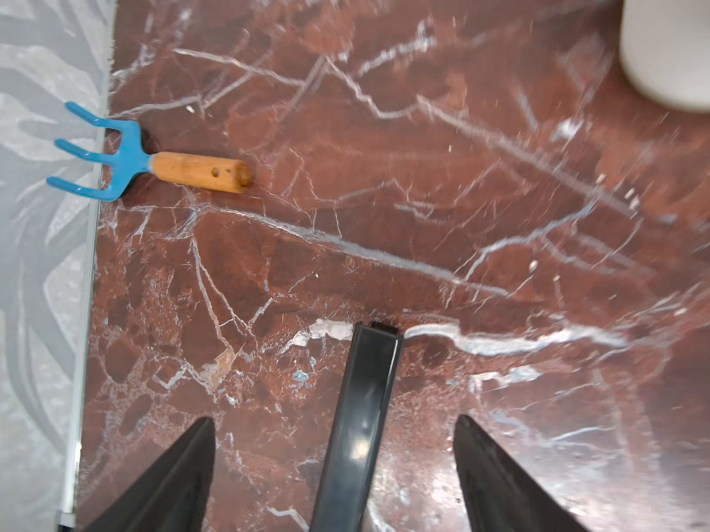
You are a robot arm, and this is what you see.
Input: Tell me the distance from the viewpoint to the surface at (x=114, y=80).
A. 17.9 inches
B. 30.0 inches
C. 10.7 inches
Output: C
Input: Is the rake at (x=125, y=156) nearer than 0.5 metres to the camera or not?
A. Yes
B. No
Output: A
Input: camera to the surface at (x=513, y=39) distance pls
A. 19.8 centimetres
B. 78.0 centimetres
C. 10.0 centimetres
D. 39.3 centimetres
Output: A
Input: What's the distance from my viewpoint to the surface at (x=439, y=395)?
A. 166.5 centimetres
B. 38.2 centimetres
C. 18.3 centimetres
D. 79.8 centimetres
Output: C
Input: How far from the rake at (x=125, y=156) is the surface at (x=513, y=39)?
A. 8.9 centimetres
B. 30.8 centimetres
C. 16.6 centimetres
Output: B
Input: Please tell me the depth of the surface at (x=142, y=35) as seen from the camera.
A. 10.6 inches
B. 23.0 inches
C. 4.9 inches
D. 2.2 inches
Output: A
